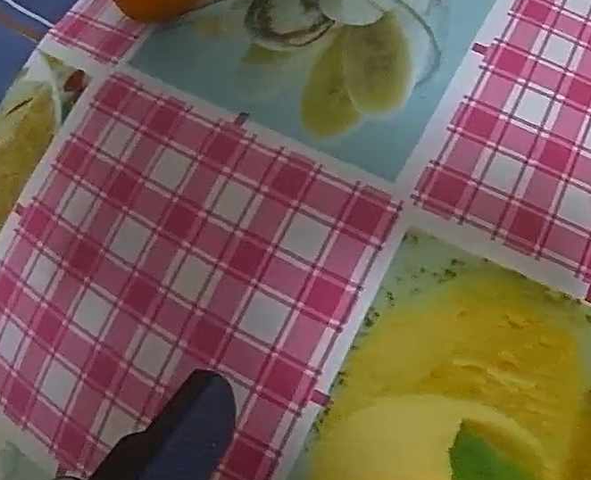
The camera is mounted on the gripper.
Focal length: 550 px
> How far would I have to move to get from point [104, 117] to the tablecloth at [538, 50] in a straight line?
around 0.156 m
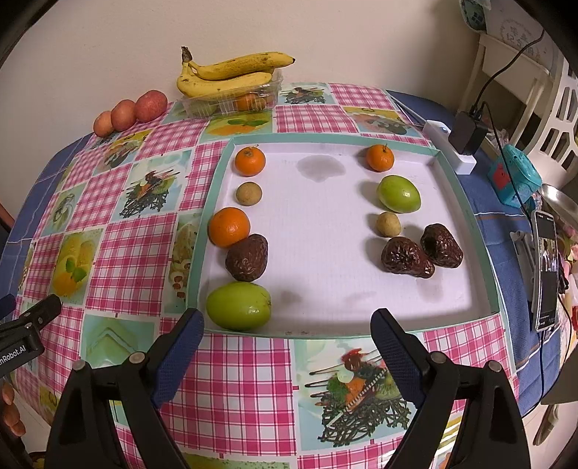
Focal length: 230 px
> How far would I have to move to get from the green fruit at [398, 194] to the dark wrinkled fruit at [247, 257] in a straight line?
around 0.159 m
